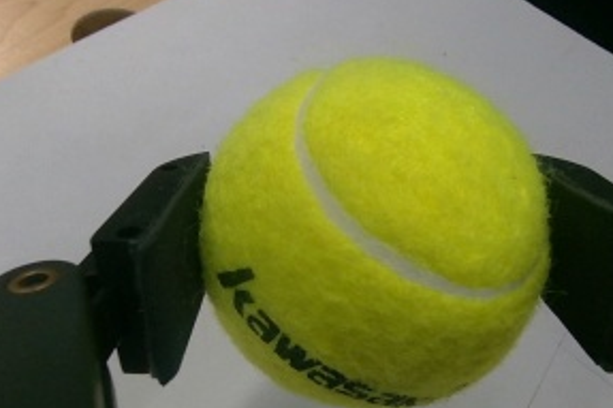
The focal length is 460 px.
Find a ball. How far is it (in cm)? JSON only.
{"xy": [374, 231], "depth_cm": 7.1}
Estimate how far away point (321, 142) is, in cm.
7.5
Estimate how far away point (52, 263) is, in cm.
7.7
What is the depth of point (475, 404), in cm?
19.7
